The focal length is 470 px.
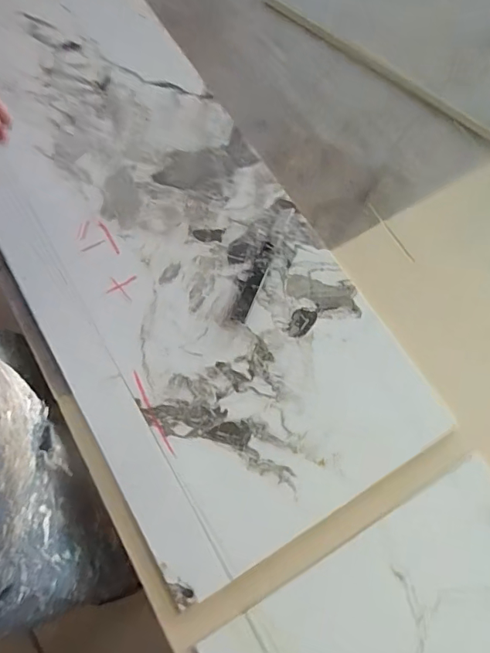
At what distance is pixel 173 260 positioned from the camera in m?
0.634

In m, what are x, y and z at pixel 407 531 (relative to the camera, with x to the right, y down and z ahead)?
(0.185, 0.232, 0.533)

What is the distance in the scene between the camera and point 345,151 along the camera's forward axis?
71.8 centimetres

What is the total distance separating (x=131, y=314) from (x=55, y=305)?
0.329ft

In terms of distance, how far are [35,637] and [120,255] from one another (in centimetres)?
108.4

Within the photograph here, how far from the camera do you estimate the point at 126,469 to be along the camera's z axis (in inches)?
21.97

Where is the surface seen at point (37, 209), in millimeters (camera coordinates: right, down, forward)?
(-291, -165, 666)

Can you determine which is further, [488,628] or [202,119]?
[202,119]

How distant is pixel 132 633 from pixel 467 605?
98.8 centimetres

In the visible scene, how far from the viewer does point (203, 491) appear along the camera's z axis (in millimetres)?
547

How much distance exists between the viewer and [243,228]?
65.3cm

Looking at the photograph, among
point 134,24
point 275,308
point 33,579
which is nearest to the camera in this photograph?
point 33,579

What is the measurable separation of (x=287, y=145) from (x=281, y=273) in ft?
0.724

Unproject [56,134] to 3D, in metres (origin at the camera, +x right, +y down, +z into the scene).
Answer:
(-0.285, -0.291, 0.718)

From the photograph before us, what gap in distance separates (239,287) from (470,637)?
18.47 inches

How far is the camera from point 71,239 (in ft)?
2.147

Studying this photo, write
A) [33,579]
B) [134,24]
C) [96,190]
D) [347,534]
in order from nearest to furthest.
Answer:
1. [33,579]
2. [347,534]
3. [96,190]
4. [134,24]

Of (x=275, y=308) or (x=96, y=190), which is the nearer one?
(x=275, y=308)

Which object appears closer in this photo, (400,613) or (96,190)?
(400,613)

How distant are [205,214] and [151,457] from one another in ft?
1.093

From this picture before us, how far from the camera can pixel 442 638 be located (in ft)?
1.632

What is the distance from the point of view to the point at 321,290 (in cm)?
62.6

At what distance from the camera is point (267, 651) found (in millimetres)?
505
